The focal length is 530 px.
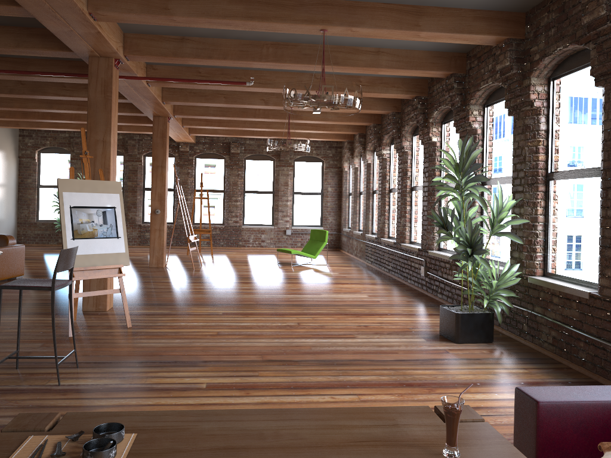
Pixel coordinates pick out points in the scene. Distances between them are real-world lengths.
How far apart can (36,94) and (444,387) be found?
27.3ft

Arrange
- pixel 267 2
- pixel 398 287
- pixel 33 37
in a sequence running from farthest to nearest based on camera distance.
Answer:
pixel 398 287, pixel 33 37, pixel 267 2

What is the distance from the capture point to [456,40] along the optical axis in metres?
5.57

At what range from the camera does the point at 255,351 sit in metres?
4.83

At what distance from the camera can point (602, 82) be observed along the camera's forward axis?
4285mm

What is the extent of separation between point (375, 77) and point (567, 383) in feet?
17.8

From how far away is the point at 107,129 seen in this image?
6.40 meters

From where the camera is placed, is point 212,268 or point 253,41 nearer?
point 253,41

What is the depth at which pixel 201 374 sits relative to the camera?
4.16 metres

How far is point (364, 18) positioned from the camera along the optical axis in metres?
5.26

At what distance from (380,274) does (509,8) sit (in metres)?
6.25

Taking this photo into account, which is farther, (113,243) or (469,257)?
(113,243)

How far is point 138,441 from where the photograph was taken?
1.76 m

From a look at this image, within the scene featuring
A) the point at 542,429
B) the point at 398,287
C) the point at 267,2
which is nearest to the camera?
the point at 542,429

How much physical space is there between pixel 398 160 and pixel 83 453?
8983 mm

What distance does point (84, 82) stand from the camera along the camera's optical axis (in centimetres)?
800

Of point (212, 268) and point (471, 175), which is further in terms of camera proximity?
point (212, 268)

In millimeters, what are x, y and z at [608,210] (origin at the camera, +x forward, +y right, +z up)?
(4186, 2398, -49)

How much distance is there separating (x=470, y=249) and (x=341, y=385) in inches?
78.8

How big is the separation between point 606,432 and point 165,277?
322 inches

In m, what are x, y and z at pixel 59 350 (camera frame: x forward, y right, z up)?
(4.70, -2.19, -1.30)

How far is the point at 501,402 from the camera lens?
3.71 meters

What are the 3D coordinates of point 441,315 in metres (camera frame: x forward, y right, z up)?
(5.61, 1.44, -1.18)
